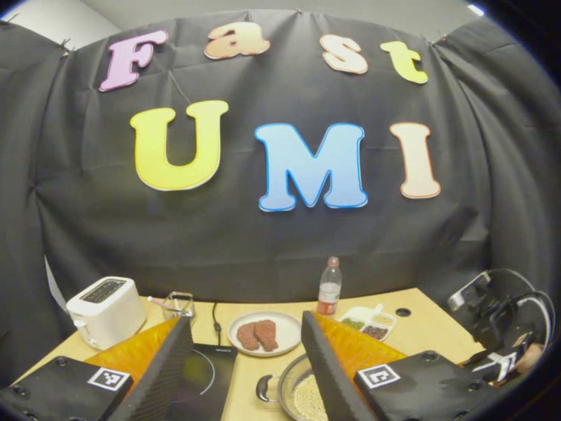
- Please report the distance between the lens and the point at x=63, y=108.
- About 548 millimetres from the camera.
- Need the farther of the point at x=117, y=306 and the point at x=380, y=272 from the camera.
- The point at x=380, y=272, it's more distant.
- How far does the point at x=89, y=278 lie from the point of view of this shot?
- Its depth is about 658 millimetres.
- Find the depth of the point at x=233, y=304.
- Its depth is about 739 millimetres.
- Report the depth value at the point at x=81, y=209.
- Approximately 629 millimetres.
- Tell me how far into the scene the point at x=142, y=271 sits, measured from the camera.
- About 700 millimetres.
